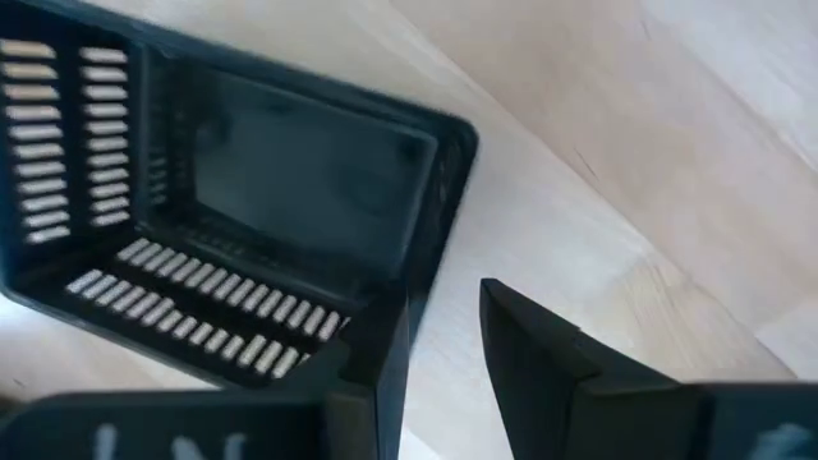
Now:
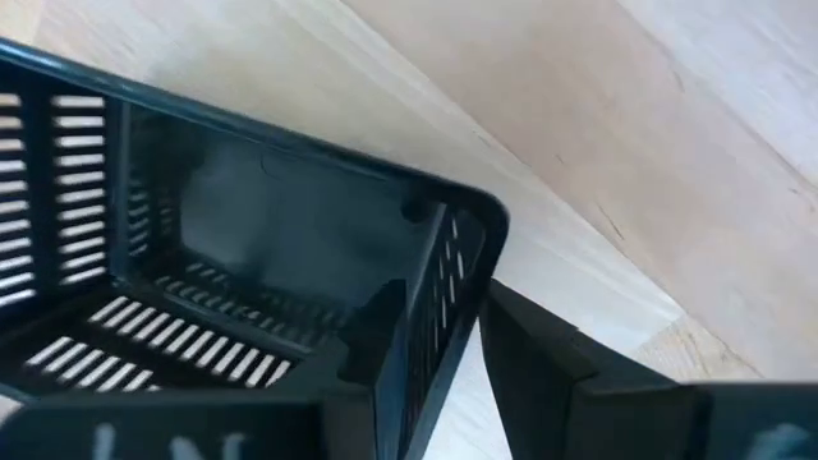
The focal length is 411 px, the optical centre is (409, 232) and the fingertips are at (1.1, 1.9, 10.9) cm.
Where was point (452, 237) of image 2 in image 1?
[440, 174]
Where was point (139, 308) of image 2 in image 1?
[160, 249]
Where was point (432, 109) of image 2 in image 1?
[422, 57]
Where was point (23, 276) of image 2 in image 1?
[59, 215]
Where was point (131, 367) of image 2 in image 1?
[155, 296]
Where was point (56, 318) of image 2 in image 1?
[88, 255]
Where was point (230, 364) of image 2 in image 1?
[243, 298]
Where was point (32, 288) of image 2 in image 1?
[67, 226]
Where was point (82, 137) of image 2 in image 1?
[108, 88]
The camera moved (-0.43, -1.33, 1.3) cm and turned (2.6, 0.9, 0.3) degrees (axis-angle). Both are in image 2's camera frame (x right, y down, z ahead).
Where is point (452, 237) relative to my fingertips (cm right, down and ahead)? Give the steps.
Same point in image 1: (440, 174)
Lens distortion: small
With the camera's turn undone = (440, 174) rotated by (-2.6, -0.9, -0.3) degrees = (433, 193)
Parallax in y = 193 - 237 = -44 px
Pixels from centre = 193 - 232 = -39 px
Depth = (focal length * move down - pixels from centre * move ahead) / parallax = (411 * (-1.33) - (-39) * 1.3) / (-44) = (-546.63 - (-50.7)) / (-44) = -495.93 / (-44) = 11.3 cm
Right of the camera = (x - centre x) * depth / focal length = (452 - 409) * 11.3 / 411 = 1.2 cm
Down from the camera = (y - centre y) * depth / focal length = (237 - 232) * 11.3 / 411 = 0.1 cm
Offset = (right, down, depth) - fingertips = (1.2, 0.1, 11.3) - (1.1, 1.9, 10.9) = (0.1, -1.8, 0.4) cm
Would the fingertips close on that exact spot? maybe
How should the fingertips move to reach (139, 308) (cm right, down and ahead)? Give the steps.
Same point in image 1: (160, 249)
Lens distortion: small
With the camera's turn undone = (160, 249) rotated by (-2.6, -0.9, -0.3) degrees = (150, 269)
Parallax in y = 269 - 308 = -39 px
Pixels from centre = 269 - 232 = 37 px
Depth = (focal length * move down - pixels from centre * move ahead) / parallax = (411 * (-1.33) - 37 * 1.3) / (-39) = (-546.63 - 48.1) / (-39) = -594.73 / (-39) = 15.2 cm
Right of the camera ≈ -10.1 cm
Down from the camera ≈ 2.9 cm
Offset = (right, down, depth) - fingertips = (-10.1, 2.9, 15.2) - (1.1, 1.9, 10.9) = (-11.2, 1.0, 4.3) cm
Would the fingertips close on that exact spot? no
